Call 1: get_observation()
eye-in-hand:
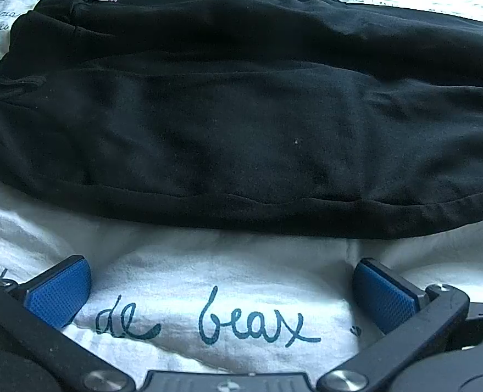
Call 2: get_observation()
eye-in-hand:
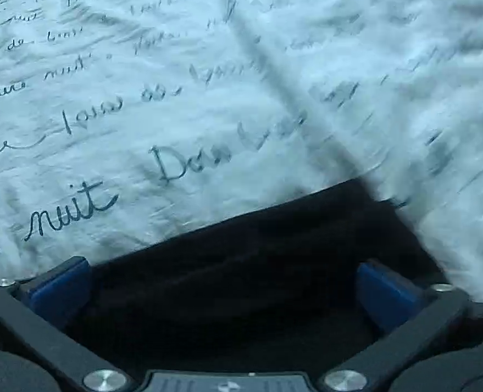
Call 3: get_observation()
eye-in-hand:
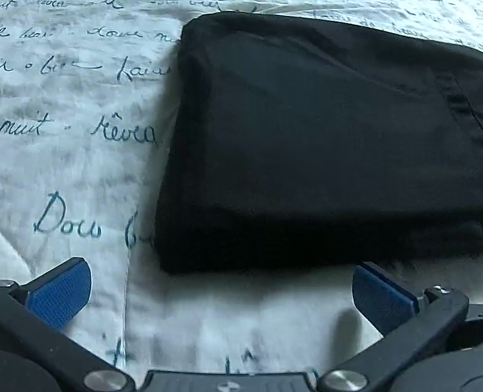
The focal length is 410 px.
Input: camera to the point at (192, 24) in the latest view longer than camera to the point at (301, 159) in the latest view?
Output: yes
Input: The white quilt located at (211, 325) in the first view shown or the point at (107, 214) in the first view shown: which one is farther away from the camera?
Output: the point at (107, 214) in the first view shown
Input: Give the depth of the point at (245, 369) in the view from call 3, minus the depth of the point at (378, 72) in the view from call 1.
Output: -105 mm
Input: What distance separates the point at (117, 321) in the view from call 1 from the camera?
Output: 123 mm
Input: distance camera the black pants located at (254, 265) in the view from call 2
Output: 135 mm
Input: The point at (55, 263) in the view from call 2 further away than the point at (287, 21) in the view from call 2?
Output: no
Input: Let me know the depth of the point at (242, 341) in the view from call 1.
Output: 119 mm
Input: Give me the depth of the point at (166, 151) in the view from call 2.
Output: 181 mm
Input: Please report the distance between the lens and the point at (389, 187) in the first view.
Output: 157 mm
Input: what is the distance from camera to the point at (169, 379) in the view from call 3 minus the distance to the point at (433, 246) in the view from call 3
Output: -101 mm
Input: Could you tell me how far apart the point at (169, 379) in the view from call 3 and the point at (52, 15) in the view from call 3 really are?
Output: 364 mm
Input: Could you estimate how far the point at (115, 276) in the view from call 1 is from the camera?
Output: 136 mm
